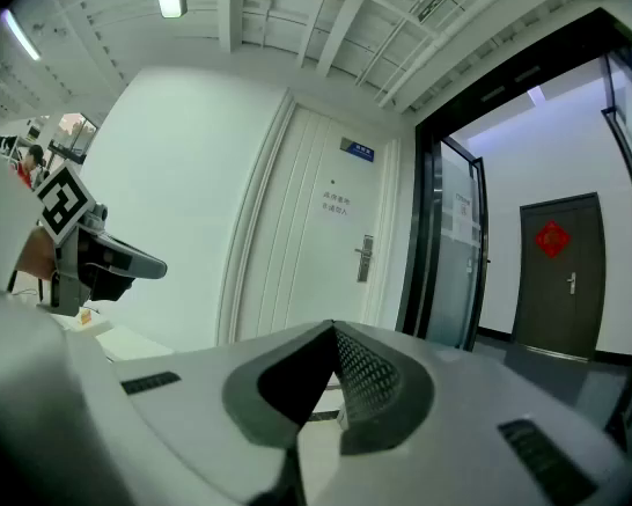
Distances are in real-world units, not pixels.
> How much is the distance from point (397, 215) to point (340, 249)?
55.0 centimetres.
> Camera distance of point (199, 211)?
95.0 centimetres.
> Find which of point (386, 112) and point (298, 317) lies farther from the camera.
Point (386, 112).
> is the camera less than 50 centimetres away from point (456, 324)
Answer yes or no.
No.
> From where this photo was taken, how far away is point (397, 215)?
127.2 centimetres.
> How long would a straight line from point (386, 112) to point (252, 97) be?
120.7 centimetres.
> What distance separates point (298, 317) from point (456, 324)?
133.9 centimetres.
